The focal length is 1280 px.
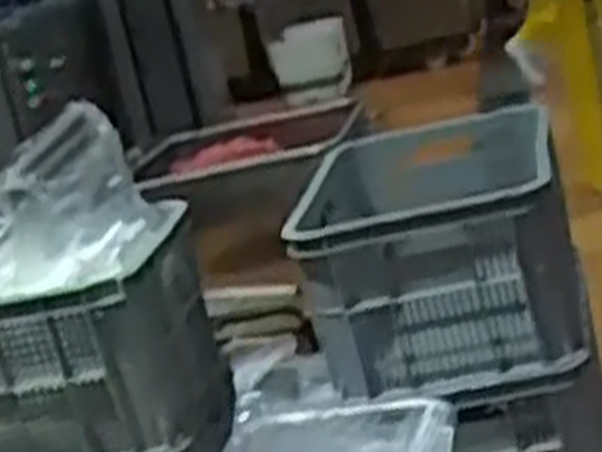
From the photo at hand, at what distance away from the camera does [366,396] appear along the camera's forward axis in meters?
1.764

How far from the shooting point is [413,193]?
2310mm

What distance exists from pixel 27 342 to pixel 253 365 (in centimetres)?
106.9

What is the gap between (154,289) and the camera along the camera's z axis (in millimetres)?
1772

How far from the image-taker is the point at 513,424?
1.694 meters

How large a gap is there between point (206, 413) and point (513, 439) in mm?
429

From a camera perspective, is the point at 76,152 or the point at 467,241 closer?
the point at 467,241

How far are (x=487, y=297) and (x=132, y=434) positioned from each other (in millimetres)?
496

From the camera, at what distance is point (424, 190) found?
7.406ft

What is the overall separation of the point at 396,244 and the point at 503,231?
143 mm

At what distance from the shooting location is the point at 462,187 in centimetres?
224.0

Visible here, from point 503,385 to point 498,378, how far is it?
1.2 cm

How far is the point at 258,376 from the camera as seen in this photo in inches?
108.21

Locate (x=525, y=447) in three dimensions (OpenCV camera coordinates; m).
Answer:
(0.302, 0.300, 1.700)

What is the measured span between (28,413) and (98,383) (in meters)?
0.108

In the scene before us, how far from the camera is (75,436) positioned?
1.708 meters

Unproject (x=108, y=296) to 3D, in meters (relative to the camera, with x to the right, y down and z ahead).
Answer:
(-0.248, 0.091, 1.689)

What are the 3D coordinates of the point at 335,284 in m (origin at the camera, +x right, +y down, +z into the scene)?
(0.046, 0.077, 1.681)

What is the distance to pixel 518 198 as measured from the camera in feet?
5.185
